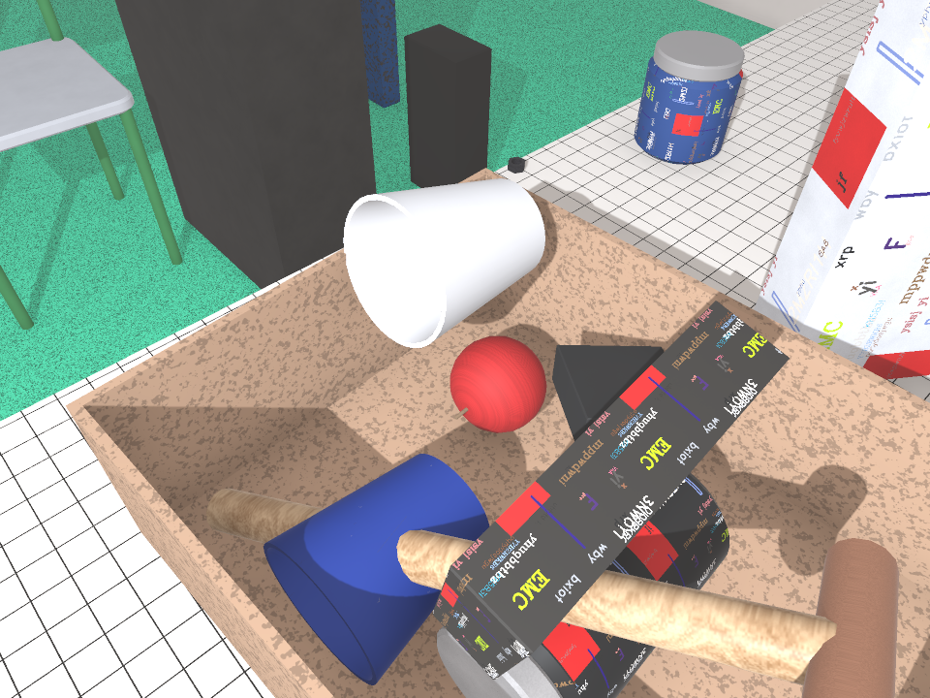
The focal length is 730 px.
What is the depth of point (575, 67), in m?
2.740
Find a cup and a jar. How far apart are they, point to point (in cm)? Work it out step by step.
Cup: at (463, 245), depth ≈ 38.8 cm
Jar: at (689, 96), depth ≈ 67.7 cm
Gap across the image ≈ 27.7 cm
Depth gap = 67.7 − 38.8 = 28.9 cm
Total distance = √(gap across the image² + depth gap²) = √(27.7² + 28.9²) = 40.0 cm
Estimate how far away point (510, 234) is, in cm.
41.7
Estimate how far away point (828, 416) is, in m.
0.401
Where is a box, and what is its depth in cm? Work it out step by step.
Position in the image: (602, 491)
Opposite edges: (569, 447), (645, 523)
Apparent size = √((645 − 569)² + (523 − 447)²) = 107 px
Actual size ≈ 3.7 cm
Depth = focal length × actual size / apparent size = 730 × 3.7 / 107 = 25.2 cm
